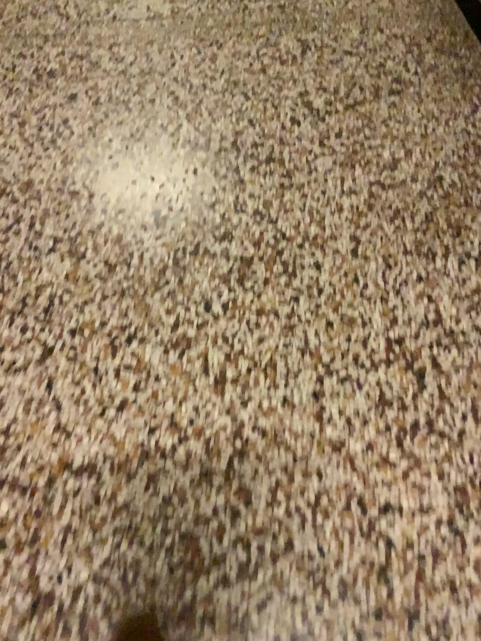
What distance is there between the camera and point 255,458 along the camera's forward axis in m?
1.11

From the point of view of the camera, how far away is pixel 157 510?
1046 millimetres

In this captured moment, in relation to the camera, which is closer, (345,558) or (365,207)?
(345,558)

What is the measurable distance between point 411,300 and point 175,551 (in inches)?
31.3

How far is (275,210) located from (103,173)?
50cm

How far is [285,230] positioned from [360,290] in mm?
258

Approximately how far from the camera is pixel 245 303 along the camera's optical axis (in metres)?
1.30

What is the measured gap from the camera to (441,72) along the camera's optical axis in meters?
1.81

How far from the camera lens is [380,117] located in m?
1.67

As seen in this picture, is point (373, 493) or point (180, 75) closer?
point (373, 493)

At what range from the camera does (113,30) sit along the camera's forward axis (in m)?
1.84

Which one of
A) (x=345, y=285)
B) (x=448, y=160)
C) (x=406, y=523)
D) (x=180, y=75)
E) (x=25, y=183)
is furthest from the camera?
(x=180, y=75)

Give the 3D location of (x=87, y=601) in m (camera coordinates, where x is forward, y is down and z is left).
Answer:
(0.96, 0.52, 0.27)

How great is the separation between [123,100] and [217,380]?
0.99 metres

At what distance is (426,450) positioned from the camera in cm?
113

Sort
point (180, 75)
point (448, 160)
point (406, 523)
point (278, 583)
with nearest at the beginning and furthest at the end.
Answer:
point (278, 583) → point (406, 523) → point (448, 160) → point (180, 75)

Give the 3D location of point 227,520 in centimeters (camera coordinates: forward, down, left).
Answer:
(104, 41, 2)

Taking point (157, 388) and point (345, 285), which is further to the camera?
point (345, 285)

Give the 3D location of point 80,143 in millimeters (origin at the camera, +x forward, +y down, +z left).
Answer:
(1553, -500, 465)

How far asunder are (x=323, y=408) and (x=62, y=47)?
148 centimetres

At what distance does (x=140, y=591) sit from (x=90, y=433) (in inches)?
12.7

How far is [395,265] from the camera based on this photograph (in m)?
1.37

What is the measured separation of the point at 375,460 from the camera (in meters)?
1.12
